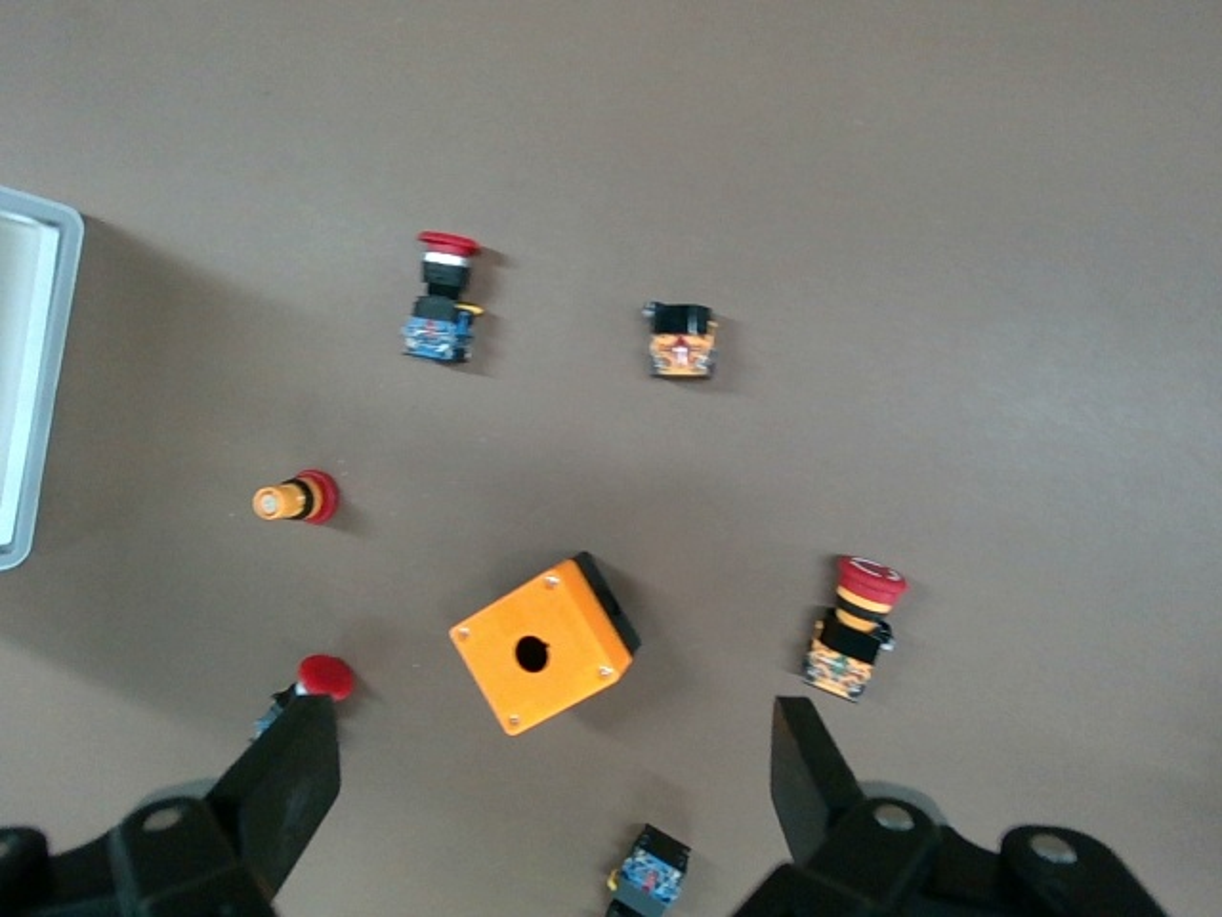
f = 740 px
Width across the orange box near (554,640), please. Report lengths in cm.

Around 9.3 centimetres across.

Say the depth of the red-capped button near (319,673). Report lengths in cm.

About 50.5 centimetres.

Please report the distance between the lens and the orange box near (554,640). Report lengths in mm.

Around 415 millimetres.

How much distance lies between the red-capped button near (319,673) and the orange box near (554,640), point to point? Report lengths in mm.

About 196 millimetres apart.

